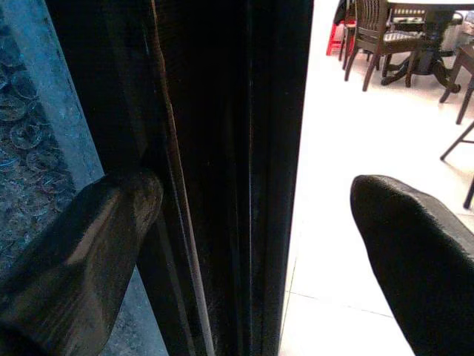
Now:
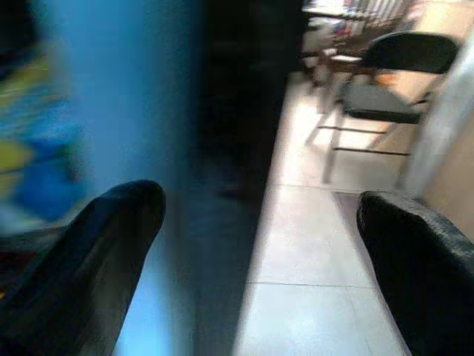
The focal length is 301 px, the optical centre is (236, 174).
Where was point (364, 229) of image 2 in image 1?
on the gripper
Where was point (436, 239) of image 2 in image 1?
on the gripper
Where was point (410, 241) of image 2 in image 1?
on the gripper
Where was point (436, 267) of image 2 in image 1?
on the gripper
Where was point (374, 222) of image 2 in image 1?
on the gripper
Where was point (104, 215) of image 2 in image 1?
on the gripper
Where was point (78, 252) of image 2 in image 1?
on the gripper
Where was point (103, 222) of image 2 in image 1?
on the gripper
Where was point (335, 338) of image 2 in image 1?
out of view
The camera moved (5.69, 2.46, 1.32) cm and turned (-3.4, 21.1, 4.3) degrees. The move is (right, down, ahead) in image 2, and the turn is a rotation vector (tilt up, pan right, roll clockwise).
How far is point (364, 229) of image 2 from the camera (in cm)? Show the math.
In image 1: it moves with the camera, so can't triangulate
Depth ≈ 9.8 cm
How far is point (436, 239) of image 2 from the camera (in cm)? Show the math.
In image 1: it moves with the camera, so can't triangulate
Depth ≈ 6.6 cm
